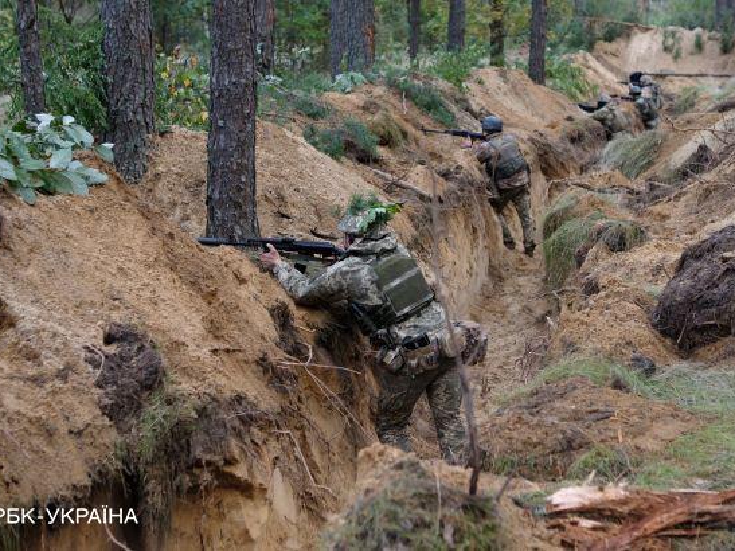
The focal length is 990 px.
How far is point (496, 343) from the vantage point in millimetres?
11247

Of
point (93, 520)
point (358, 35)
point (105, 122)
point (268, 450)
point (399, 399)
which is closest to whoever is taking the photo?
point (93, 520)

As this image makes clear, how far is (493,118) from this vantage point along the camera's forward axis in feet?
45.9

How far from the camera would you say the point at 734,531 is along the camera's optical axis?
4109mm

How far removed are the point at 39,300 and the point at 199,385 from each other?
3.22ft

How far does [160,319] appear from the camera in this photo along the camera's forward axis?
582 cm

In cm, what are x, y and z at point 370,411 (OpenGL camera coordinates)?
(2, -100, -725)

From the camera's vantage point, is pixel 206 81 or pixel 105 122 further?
pixel 206 81

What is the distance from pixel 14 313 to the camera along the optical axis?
17.1 feet

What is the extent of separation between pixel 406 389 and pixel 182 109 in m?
4.79

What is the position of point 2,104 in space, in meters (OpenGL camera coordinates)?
(-3.82, 1.79, -10.35)

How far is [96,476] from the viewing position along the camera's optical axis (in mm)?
4752

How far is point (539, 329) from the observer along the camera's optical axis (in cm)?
1144

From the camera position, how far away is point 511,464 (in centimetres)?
589

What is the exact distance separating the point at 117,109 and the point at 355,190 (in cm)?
281

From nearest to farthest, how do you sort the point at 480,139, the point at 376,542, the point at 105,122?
the point at 376,542 < the point at 105,122 < the point at 480,139

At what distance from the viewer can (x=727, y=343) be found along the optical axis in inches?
310

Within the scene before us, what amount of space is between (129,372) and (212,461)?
649 millimetres

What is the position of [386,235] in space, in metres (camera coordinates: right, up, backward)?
(0.13, 0.27, -6.83)

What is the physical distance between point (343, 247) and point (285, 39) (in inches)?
850

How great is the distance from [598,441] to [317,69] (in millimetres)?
22702

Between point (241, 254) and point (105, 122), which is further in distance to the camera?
point (105, 122)

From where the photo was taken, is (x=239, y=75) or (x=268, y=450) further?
(x=239, y=75)
